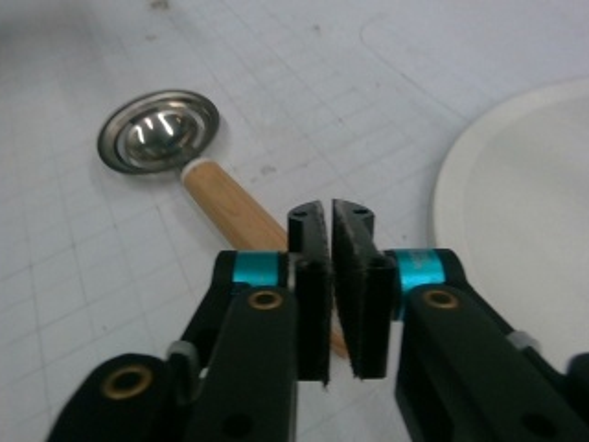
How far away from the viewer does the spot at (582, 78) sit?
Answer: 223 millimeters
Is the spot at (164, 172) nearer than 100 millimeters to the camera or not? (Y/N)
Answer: N
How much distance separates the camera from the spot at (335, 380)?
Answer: 158 millimeters
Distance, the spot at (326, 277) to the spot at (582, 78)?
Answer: 234 millimeters
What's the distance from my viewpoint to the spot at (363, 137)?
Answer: 233 millimeters
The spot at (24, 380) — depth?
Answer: 172 millimeters
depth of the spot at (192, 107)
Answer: 249 millimeters
